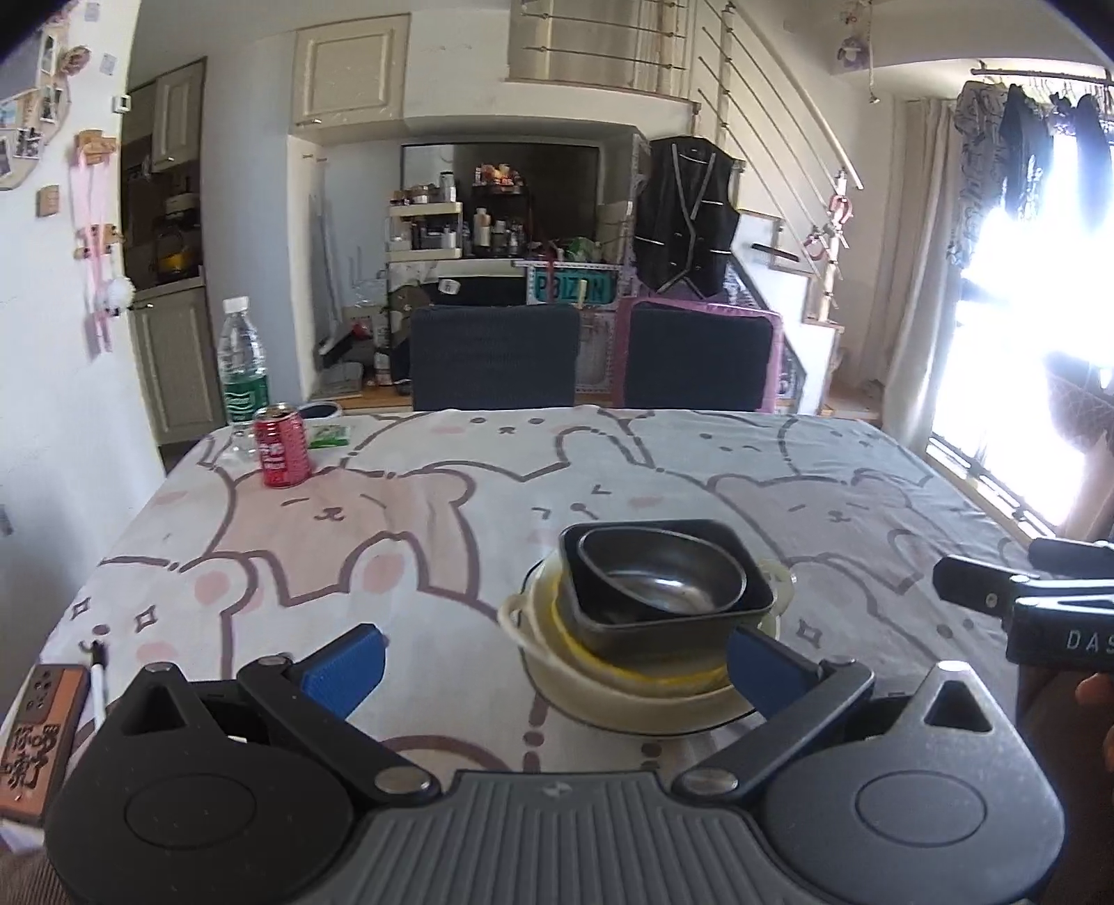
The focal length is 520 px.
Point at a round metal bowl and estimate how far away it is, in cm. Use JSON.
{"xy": [675, 573], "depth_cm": 38.3}
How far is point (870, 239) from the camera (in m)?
2.521
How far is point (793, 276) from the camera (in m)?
2.168
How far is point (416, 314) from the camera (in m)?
1.059
